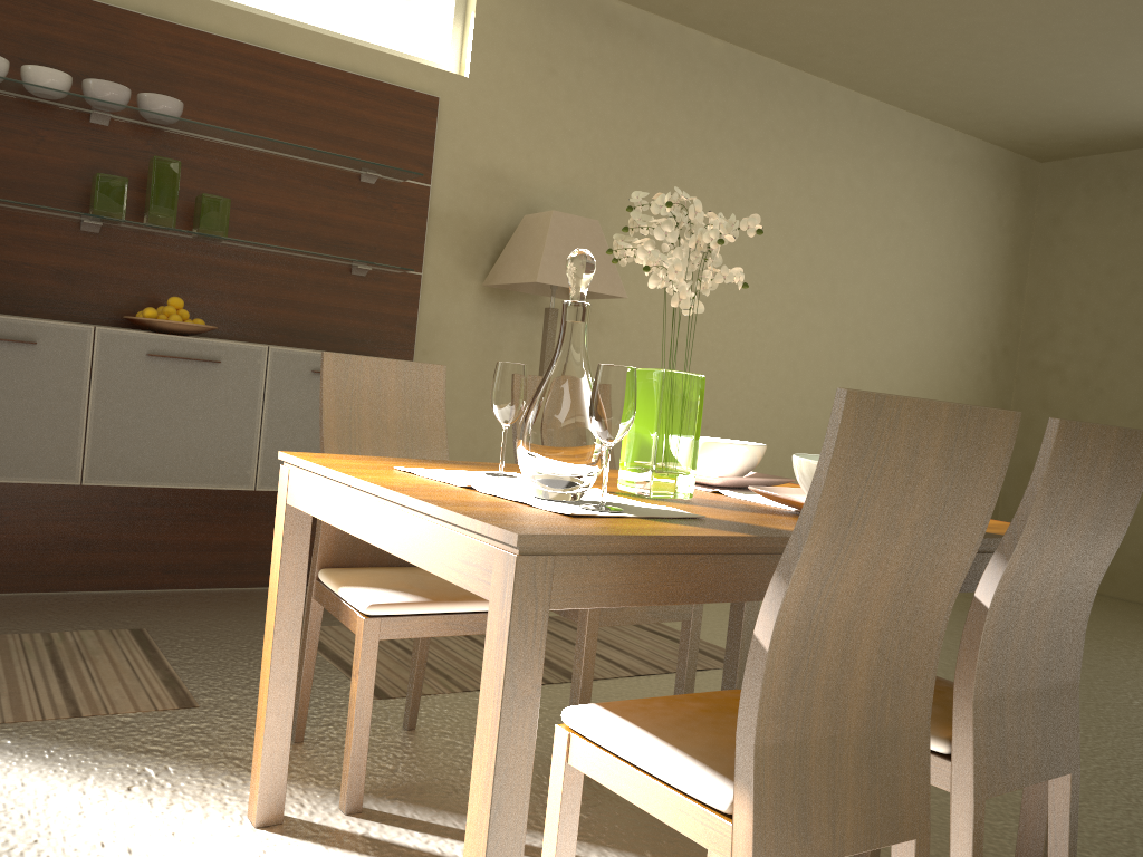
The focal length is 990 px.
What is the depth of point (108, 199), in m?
3.61
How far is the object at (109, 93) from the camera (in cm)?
363.3
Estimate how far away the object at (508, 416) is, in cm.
201.4
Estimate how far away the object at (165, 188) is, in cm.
375.6
